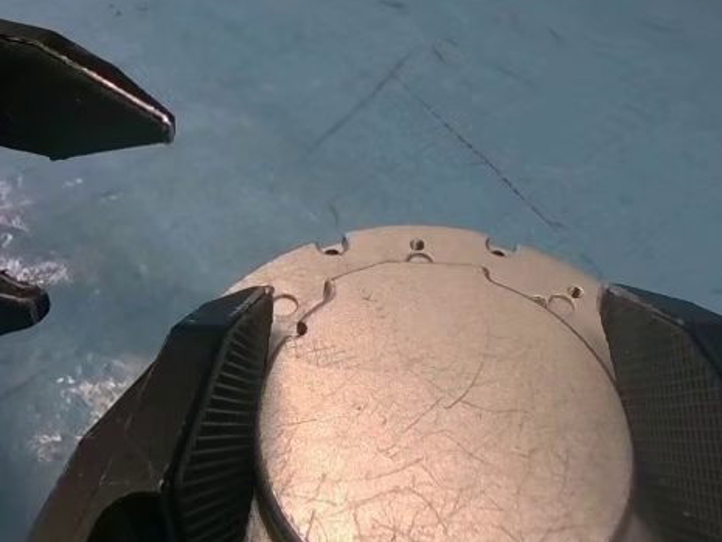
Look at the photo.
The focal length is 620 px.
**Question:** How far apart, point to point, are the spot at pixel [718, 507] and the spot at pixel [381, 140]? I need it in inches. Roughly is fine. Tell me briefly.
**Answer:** Estimated: 7 in.

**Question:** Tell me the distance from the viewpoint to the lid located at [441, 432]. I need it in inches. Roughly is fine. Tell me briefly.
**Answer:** Its depth is about 4 in.

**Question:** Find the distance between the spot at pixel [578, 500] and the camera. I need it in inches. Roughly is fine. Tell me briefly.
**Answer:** Maybe 3 in.

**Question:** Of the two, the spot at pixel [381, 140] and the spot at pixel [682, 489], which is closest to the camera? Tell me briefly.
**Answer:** Pretty sure it's the spot at pixel [682, 489].

